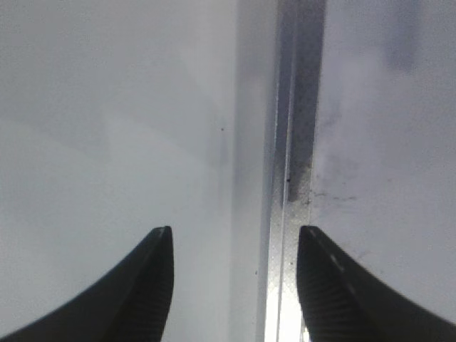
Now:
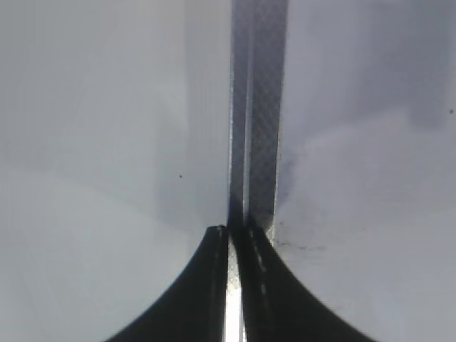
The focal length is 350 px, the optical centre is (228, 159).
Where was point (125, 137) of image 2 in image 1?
[162, 98]
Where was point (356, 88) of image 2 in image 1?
[358, 51]
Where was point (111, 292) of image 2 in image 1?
hidden
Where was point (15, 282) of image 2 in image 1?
[67, 226]
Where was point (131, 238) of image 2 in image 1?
[167, 186]
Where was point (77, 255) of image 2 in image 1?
[121, 201]
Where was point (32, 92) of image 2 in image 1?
[87, 60]
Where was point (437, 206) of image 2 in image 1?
[429, 154]
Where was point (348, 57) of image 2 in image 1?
[350, 24]
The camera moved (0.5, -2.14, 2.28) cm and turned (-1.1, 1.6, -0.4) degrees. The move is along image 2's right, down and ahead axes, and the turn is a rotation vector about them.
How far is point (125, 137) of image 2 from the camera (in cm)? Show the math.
Same point in image 1: (162, 98)
Lens distortion: small
Without the rotation = (162, 98) rotated by (1.1, -1.6, 0.4) degrees = (152, 90)
Shift in y = 90 - 137 = -47 px
Pixels from centre = 90 - 159 = -69 px
Depth = (focal length * move down - pixels from centre * move ahead) / shift = (350 * (-2.14) - (-69) * 2.28) / (-47) = (-749 - (-157.32)) / (-47) = -591.68 / (-47) = 12.6 cm
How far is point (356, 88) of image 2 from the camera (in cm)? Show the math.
Same point in image 1: (358, 51)
Lens distortion: small
Without the rotation = (358, 51) rotated by (1.1, -1.6, 0.4) degrees = (349, 46)
Shift in y = 46 - 88 = -42 px
Pixels from centre = 46 - 159 = -113 px
Depth = (focal length * move down - pixels from centre * move ahead) / shift = (350 * (-2.14) - (-113) * 2.28) / (-42) = (-749 - (-257.64)) / (-42) = -491.36 / (-42) = 11.7 cm
